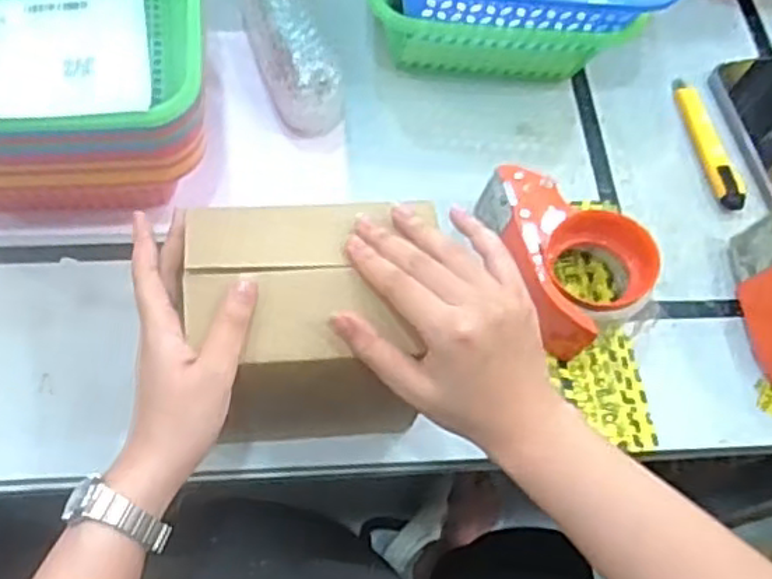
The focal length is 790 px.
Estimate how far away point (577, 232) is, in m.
0.562
